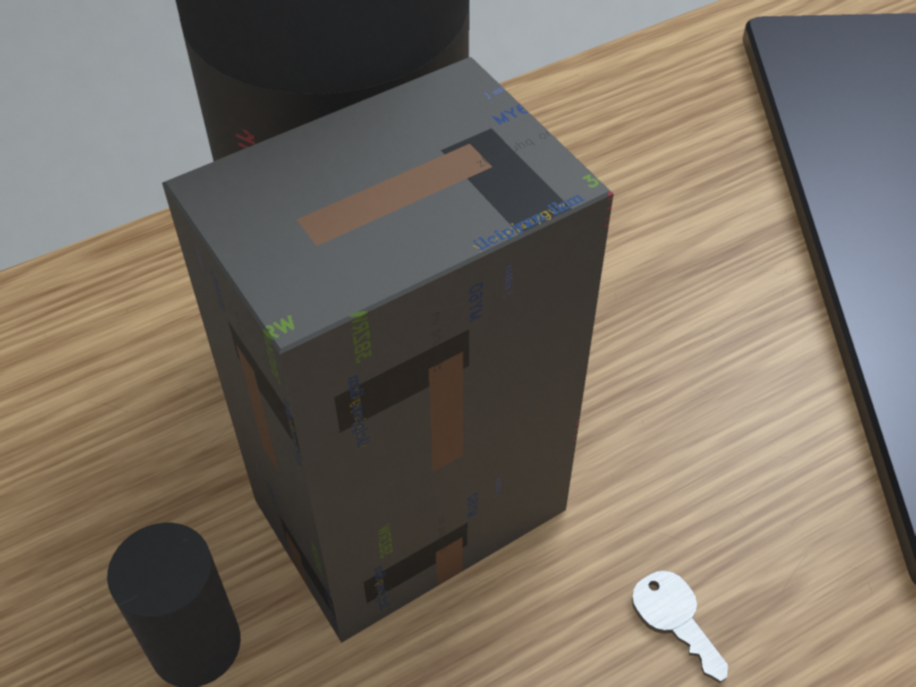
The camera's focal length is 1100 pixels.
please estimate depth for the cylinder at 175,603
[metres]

0.320 meters

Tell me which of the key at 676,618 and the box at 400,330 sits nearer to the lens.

The box

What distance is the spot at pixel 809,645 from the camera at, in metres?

0.370 meters

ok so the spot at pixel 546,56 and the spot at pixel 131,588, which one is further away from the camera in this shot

The spot at pixel 546,56

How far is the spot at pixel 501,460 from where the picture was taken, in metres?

0.343 meters

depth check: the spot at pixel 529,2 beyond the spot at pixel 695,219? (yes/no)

Yes

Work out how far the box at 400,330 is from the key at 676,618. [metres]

0.170 meters

